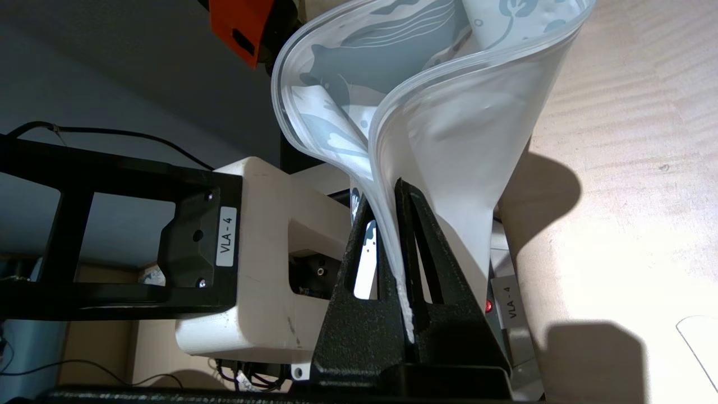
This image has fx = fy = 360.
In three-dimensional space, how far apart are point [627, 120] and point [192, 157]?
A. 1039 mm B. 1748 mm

A

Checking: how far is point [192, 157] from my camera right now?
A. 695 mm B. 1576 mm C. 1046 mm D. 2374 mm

C

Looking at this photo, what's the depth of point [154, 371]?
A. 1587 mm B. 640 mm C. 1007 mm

A

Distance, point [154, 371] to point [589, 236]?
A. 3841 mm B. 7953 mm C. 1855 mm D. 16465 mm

C

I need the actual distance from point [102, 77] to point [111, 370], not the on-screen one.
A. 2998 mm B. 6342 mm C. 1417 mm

C

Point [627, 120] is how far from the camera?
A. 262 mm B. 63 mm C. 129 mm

A

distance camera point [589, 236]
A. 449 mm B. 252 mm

B

